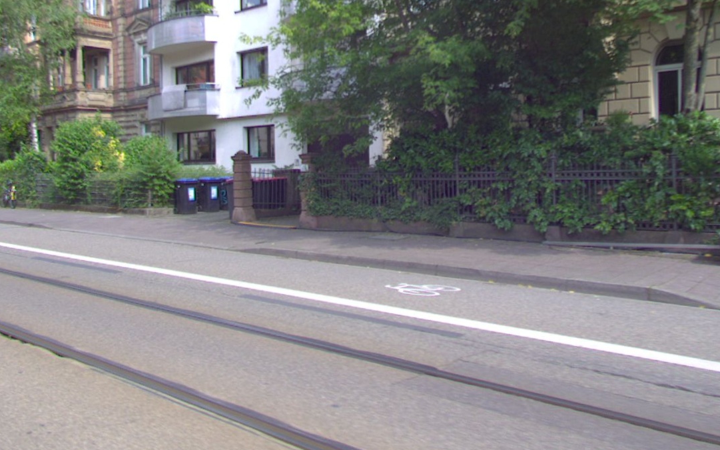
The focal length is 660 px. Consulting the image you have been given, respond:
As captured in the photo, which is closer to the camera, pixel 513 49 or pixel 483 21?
pixel 483 21

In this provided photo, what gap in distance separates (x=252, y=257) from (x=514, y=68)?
5.56 m

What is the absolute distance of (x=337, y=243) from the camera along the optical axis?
1272 cm

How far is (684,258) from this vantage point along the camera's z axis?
381 inches

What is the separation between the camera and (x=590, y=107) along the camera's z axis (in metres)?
11.0

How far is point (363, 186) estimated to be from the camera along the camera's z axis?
14.3 meters

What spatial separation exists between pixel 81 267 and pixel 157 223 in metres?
8.11

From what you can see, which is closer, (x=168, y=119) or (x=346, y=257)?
(x=346, y=257)

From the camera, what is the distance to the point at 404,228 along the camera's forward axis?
13503mm

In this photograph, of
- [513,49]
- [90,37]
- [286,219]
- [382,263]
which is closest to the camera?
[382,263]

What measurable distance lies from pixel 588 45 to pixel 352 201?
19.5ft

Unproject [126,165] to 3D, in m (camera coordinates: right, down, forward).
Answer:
(-7.88, -1.98, 22.56)

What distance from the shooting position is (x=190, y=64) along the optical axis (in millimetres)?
28060

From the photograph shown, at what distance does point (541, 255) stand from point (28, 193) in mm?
21787

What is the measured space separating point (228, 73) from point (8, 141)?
1945cm

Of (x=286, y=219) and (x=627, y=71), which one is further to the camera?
(x=286, y=219)

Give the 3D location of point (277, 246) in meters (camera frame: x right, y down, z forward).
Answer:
(-1.55, 0.38, 12.69)

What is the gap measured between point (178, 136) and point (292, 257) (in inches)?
761

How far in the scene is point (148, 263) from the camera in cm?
1110

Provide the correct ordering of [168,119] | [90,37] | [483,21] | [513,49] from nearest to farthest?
[483,21] < [513,49] < [168,119] < [90,37]

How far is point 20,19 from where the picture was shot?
27.8 meters

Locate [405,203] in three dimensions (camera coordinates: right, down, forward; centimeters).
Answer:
(94, -44, 1351)

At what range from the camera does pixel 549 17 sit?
10632 mm
